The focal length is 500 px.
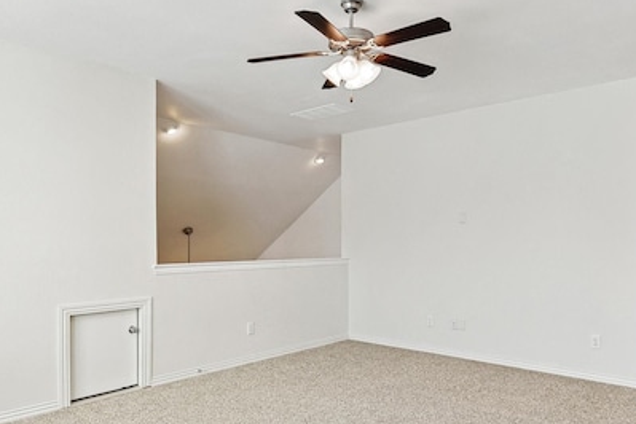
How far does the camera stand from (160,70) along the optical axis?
3906mm

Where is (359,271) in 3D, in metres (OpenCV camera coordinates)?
(0.48, 0.70, 5.74)

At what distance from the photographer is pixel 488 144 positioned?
4.77 metres

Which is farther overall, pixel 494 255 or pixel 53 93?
pixel 494 255

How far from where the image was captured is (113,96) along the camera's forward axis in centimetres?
382

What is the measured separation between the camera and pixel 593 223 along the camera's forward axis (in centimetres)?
412

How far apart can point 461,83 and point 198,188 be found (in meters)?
3.69

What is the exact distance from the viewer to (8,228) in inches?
127

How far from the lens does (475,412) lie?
3.26m

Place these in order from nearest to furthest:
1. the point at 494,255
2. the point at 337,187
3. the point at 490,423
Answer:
the point at 490,423
the point at 494,255
the point at 337,187

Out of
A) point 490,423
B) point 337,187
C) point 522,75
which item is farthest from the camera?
point 337,187

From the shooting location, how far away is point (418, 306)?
5.20 metres

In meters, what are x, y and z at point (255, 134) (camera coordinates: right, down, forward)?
(-0.73, -0.91, 6.03)

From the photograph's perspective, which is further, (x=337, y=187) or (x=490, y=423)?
(x=337, y=187)

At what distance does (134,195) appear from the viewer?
3.91 meters

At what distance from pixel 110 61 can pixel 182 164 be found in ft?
7.85

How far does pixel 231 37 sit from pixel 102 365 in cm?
252

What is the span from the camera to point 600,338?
13.2 ft

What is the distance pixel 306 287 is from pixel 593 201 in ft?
9.31

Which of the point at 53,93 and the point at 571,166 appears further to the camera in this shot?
the point at 571,166

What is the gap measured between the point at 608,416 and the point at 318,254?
5.46 m

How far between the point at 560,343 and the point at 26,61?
15.1ft

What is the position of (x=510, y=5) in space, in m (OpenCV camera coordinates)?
(1.06, -1.13, 2.82)
